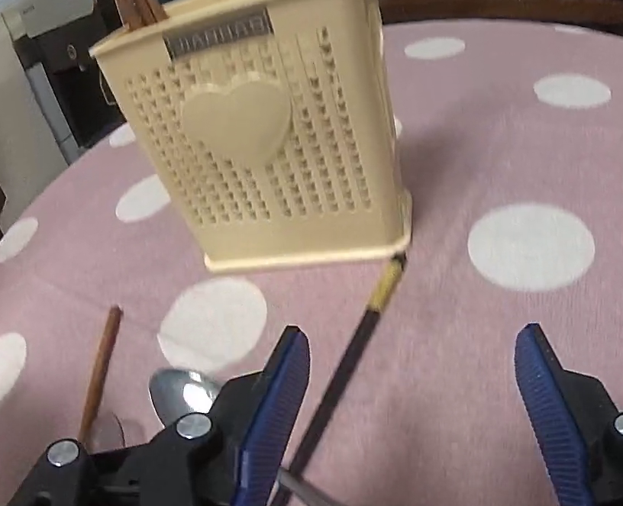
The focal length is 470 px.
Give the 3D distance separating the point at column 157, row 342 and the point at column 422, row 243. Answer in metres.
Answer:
0.168 metres
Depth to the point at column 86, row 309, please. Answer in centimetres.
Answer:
31.4 centimetres
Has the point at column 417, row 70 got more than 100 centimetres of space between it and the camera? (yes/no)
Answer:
No
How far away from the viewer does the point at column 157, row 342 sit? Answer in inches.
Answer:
10.6 inches
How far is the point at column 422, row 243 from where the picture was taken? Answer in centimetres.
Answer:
26.5 centimetres
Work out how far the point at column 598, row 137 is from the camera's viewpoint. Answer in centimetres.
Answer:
28.8 centimetres
